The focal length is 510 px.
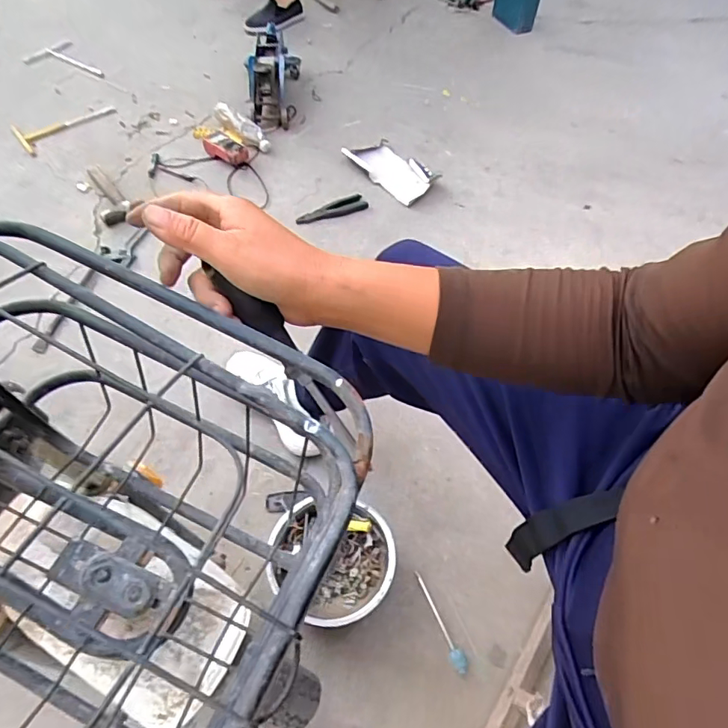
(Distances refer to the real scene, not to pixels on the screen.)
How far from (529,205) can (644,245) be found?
307 mm

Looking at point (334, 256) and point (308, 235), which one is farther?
point (308, 235)

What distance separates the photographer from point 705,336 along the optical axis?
29.0 centimetres

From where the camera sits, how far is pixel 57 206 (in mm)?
1184

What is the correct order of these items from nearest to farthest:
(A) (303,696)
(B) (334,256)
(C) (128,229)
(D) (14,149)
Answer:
1. (B) (334,256)
2. (A) (303,696)
3. (C) (128,229)
4. (D) (14,149)

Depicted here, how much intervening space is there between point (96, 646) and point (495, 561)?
2.057ft

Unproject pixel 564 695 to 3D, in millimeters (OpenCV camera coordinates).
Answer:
(143, 236, 362)

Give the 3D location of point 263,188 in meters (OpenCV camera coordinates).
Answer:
(-0.244, -0.426, 1.236)

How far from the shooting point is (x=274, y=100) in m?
1.298

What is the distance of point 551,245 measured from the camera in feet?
4.156

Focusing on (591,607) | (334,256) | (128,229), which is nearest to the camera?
(334,256)

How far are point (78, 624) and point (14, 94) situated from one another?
1574 mm

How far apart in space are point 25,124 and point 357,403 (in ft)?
5.075

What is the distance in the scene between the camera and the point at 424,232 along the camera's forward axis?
4.095ft

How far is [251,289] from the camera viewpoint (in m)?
0.328

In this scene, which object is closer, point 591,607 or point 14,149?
point 591,607

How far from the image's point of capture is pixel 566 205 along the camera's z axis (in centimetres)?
130.2

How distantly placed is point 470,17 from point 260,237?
1950mm

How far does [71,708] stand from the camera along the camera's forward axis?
0.989 feet

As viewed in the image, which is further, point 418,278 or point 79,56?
point 79,56

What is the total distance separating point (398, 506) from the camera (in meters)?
0.849

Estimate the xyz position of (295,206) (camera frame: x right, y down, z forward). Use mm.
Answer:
(-165, -381, 1231)

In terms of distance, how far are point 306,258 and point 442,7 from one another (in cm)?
189.6
